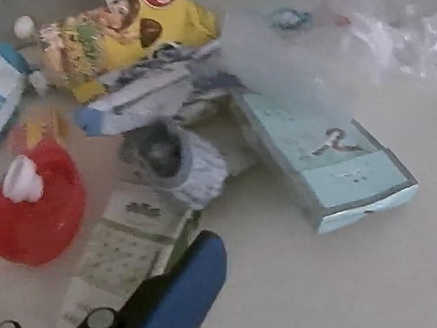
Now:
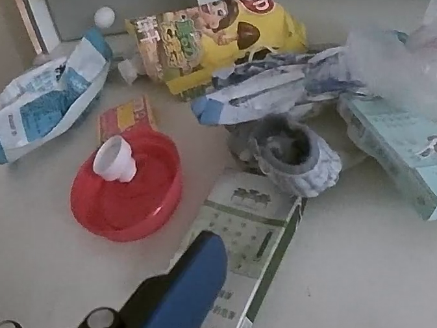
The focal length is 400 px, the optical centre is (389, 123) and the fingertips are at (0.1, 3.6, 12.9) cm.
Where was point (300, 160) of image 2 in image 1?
[175, 171]
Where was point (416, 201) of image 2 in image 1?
[303, 212]
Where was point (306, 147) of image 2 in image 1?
[179, 156]
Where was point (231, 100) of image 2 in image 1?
[114, 108]
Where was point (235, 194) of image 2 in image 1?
[128, 209]
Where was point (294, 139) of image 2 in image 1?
[174, 146]
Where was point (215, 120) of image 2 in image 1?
[99, 131]
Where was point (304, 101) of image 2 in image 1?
[193, 101]
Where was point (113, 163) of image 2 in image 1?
[18, 184]
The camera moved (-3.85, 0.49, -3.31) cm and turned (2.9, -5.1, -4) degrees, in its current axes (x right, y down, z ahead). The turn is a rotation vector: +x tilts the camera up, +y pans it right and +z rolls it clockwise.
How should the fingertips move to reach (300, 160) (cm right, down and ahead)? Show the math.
In image 1: (175, 171)
Lens distortion: too large to triangulate
Depth by eye ~ 21.0 cm
Right of the camera = (x - centre x) * depth / focal length = (300 - 389) * 21.0 / 400 = -4.7 cm
Down from the camera = (y - centre y) * depth / focal length = (160 - 123) * 21.0 / 400 = 1.9 cm
Offset = (right, down, depth) - fingertips = (-4.7, 1.9, 21.0) - (0.1, 3.6, 12.9) = (-4.8, -1.7, 8.1) cm
Between the fingers? no
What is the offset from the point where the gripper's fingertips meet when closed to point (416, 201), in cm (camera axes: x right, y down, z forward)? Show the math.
In image 1: (303, 212)
Lens distortion: small
Without the rotation = (303, 212) rotated by (-2.9, 5.1, 4) degrees = (332, 227)
Disparity in x = 332 - 416 = -84 px
Pixels from centre = 332 - 389 = -57 px
Depth = (focal length * move right - pixels from centre * move ahead) / disparity = (400 * (-3.85) - (-57) * (-3.31)) / (-84) = (-1540 - 188.67) / (-84) = -1728.67 / (-84) = 20.6 cm
Right of the camera = (x - centre x) * depth / focal length = (416 - 389) * 20.6 / 400 = 1.4 cm
Down from the camera = (y - centre y) * depth / focal length = (201 - 123) * 20.6 / 400 = 4.0 cm
Offset = (right, down, depth) - fingertips = (1.4, 4.0, 20.6) - (0.1, 3.6, 12.9) = (1.3, 0.4, 7.7) cm
Between the fingers? no
